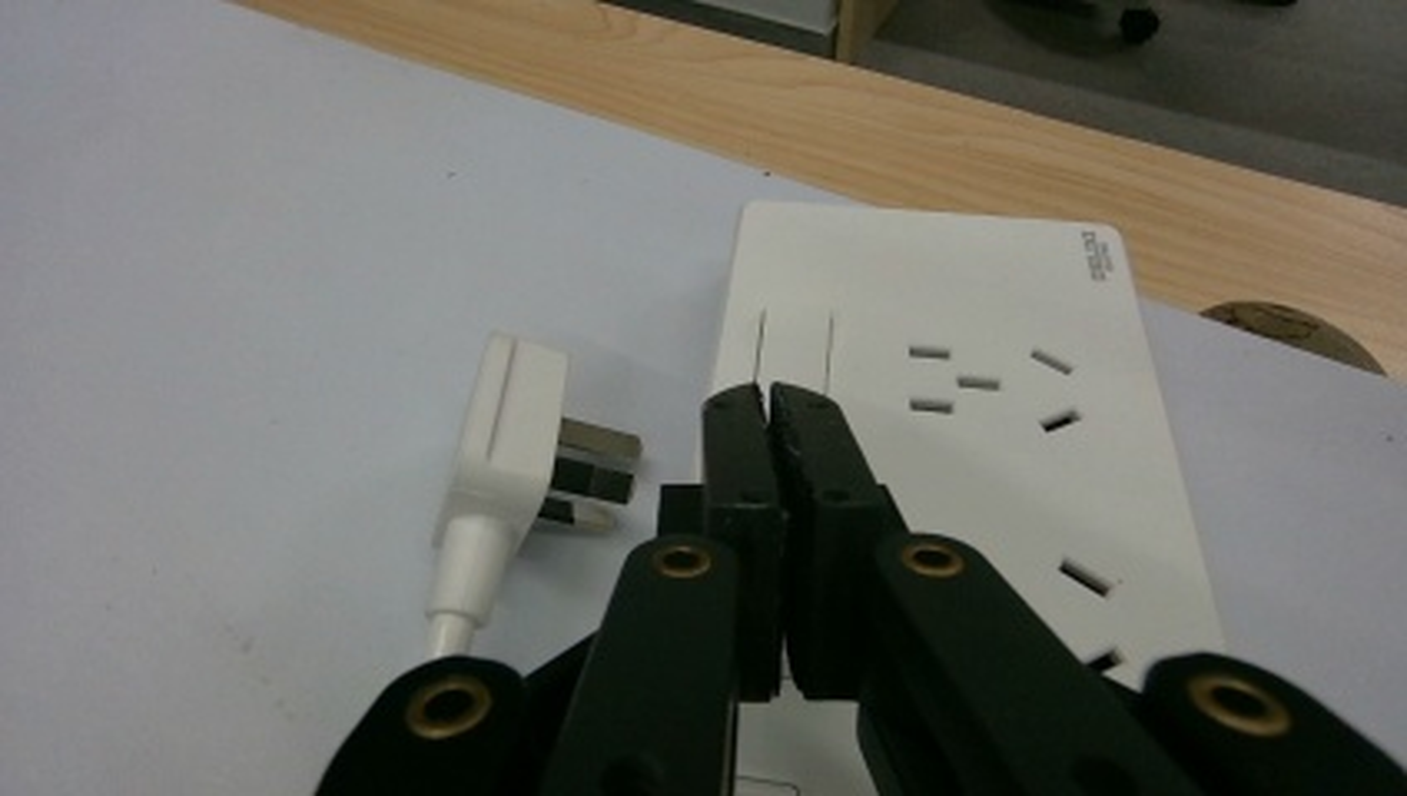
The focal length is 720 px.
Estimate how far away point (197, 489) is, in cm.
16.0
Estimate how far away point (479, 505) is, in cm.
12.4
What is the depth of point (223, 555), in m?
0.151
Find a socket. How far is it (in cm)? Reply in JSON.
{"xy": [997, 449], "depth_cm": 12.9}
